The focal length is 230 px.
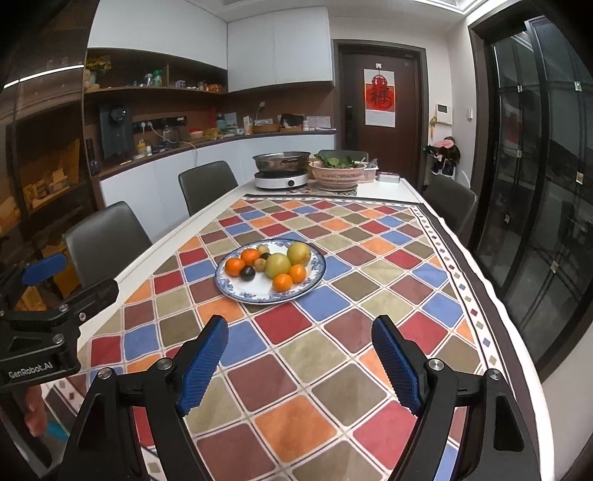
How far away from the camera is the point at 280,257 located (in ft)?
1.35

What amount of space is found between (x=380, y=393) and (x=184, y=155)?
155.5 centimetres

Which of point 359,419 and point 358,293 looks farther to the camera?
point 358,293

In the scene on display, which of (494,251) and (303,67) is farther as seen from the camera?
(303,67)

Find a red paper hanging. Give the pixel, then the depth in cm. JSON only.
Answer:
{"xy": [379, 98], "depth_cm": 189.6}

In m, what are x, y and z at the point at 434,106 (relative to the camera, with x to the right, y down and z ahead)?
(1.354, -1.504, 1.647)

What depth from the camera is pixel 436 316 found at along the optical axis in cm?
31.8

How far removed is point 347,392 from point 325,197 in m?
0.73

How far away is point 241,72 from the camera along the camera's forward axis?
5.275 ft

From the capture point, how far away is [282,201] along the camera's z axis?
83.1 cm

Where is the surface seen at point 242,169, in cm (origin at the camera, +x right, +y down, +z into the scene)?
(-53.8, -80.5, 199.0)

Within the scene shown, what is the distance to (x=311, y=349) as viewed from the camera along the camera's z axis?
0.29 meters

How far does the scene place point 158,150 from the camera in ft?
4.33

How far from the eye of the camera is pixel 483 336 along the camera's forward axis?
0.26m

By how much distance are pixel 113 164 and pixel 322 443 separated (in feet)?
5.43

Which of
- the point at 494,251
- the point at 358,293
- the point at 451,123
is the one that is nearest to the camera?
the point at 358,293

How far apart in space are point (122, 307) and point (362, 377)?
45.2 centimetres

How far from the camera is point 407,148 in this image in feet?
6.90
